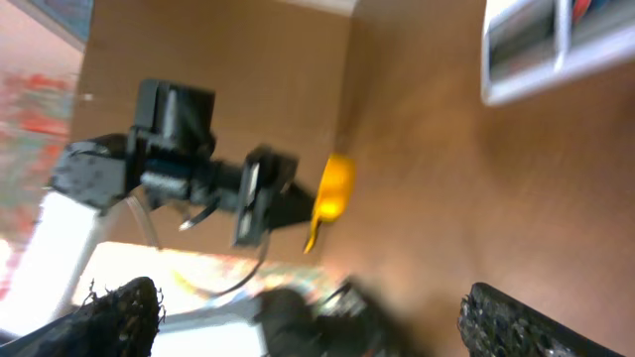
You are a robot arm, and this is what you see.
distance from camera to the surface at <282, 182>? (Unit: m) Estimated at 0.332 meters.
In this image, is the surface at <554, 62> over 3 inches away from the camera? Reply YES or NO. YES
